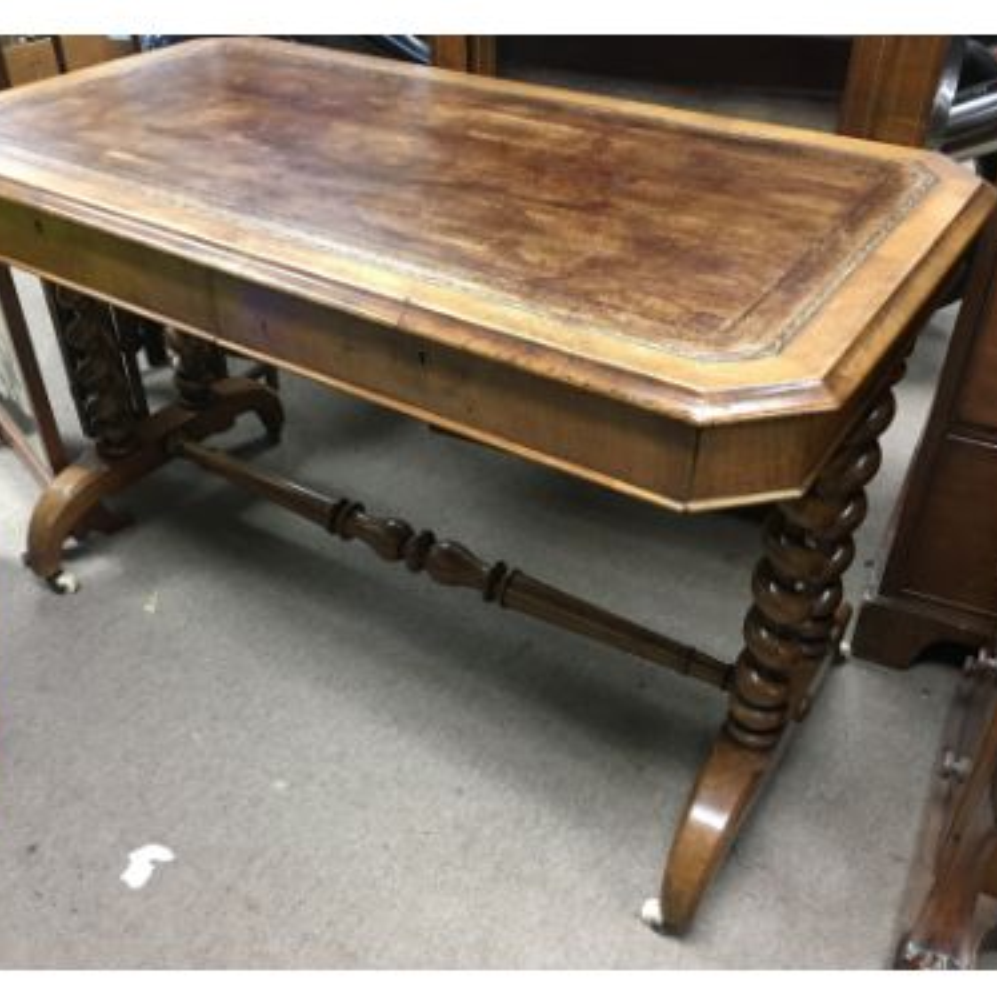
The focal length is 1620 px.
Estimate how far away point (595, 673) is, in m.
2.437
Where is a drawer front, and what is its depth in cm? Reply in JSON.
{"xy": [974, 523], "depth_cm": 224.1}
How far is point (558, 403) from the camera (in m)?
1.695
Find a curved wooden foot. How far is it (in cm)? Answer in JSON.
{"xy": [121, 473], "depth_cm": 268.7}
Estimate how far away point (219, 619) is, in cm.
255.3
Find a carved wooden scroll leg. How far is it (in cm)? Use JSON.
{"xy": [777, 662], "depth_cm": 202.1}
